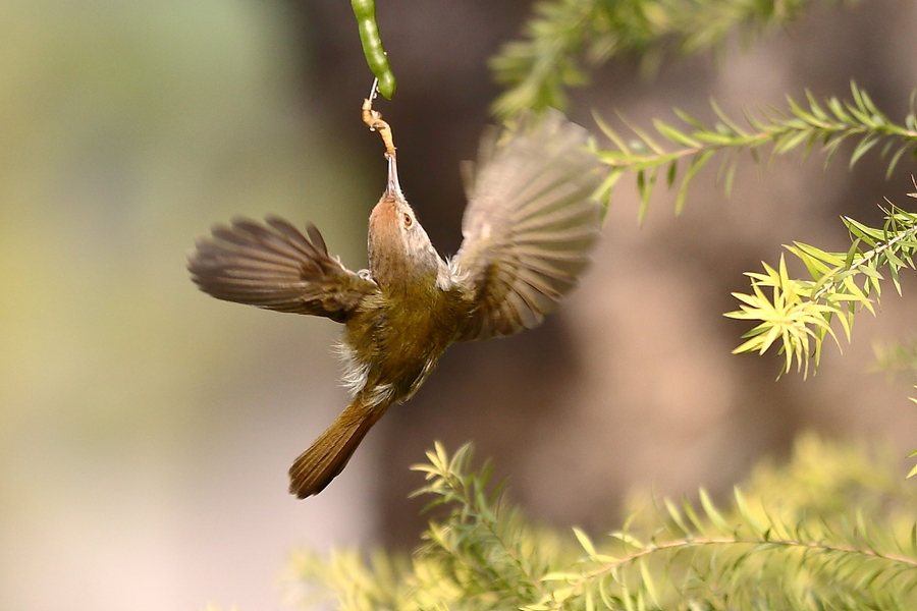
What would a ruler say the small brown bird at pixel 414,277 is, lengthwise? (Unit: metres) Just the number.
0.140
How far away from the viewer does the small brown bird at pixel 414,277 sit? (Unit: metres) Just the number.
0.413
